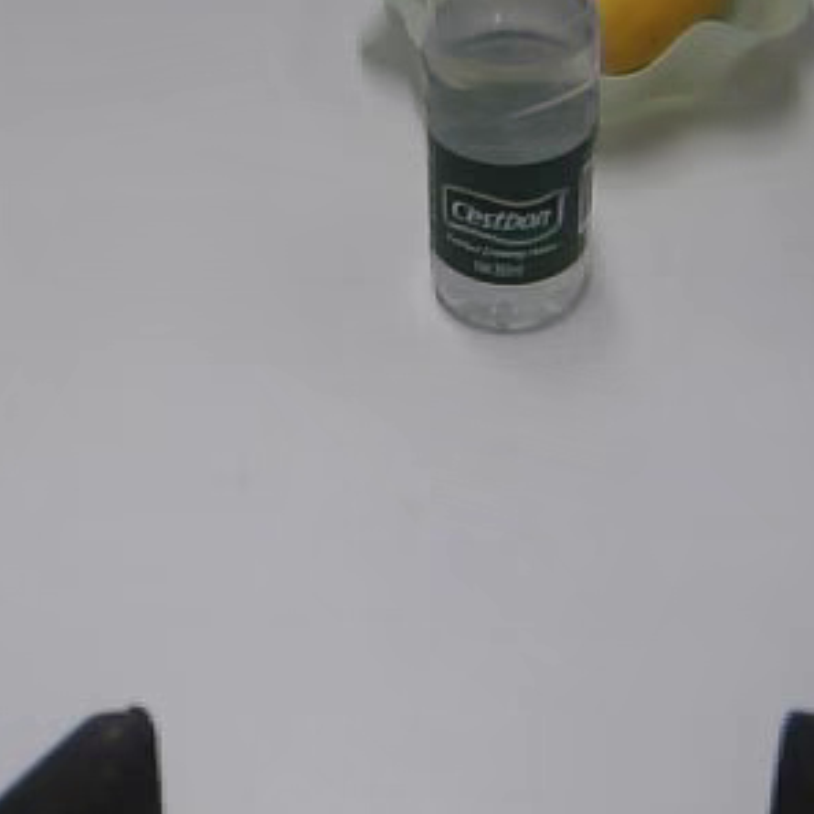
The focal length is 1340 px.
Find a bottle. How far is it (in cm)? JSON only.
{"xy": [513, 42], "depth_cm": 40.5}
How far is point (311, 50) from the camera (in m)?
0.62
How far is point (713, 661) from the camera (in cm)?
38.7
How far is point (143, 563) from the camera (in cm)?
41.8
